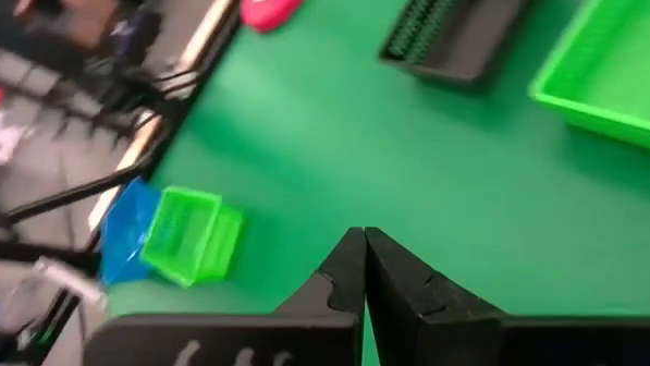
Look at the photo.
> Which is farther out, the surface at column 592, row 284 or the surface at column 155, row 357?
The surface at column 592, row 284.
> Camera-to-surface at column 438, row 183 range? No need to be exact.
330 millimeters.
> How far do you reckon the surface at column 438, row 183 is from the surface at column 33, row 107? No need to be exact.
2701 millimeters.
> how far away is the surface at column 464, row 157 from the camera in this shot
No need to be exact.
322 millimeters.
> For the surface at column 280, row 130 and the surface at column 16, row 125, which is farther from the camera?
The surface at column 16, row 125.
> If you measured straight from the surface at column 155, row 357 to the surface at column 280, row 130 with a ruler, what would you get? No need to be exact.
479 millimeters.
